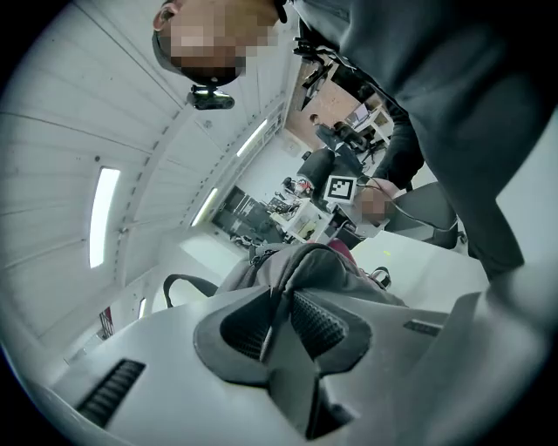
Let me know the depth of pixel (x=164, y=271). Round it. Around 9 ft
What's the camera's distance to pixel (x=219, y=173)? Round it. Around 11 ft
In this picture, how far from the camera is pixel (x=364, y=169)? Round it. Around 8 ft
